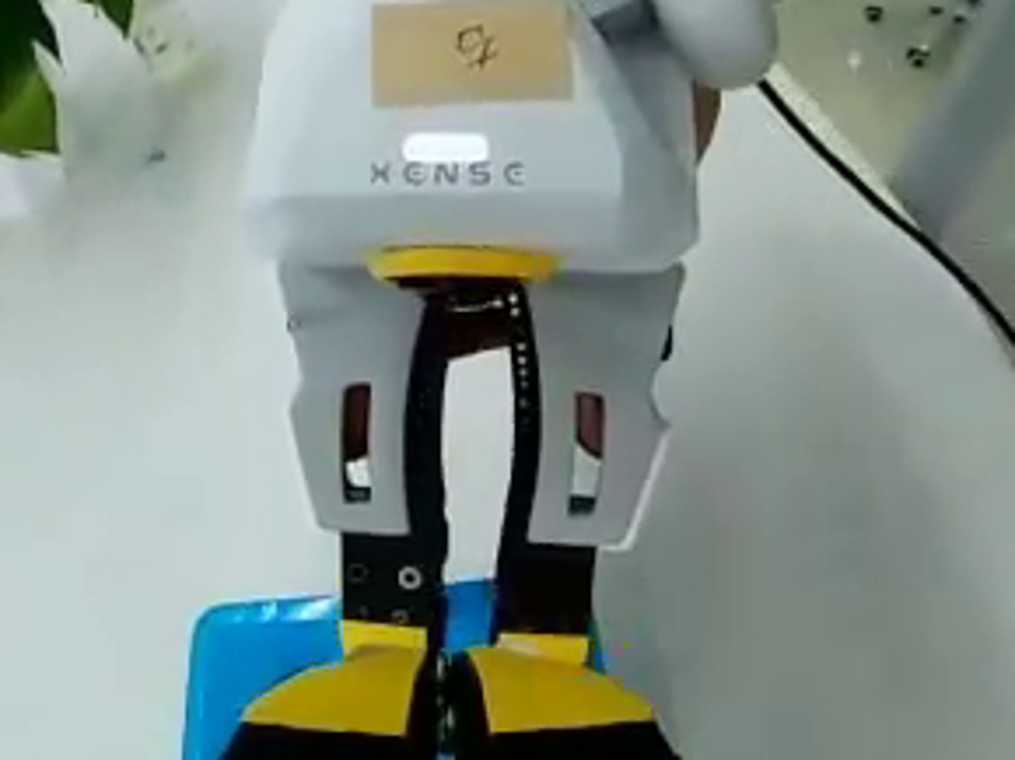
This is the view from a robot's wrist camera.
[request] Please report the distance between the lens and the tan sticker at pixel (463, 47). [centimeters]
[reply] 8.9 cm.
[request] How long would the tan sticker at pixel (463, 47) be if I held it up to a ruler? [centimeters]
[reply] 2.5 cm.
